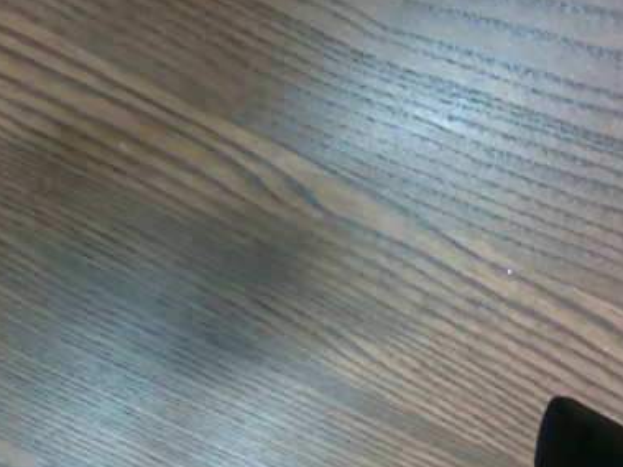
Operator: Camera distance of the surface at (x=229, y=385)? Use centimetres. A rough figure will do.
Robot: Its depth is about 21 centimetres.
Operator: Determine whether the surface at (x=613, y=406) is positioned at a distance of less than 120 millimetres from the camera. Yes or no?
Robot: No
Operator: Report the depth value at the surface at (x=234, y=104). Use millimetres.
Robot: 185 millimetres.
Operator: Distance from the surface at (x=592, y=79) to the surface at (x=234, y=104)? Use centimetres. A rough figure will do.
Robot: 12 centimetres
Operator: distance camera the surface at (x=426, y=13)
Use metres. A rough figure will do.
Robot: Its depth is about 0.18 metres.
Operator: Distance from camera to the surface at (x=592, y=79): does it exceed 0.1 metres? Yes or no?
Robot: Yes
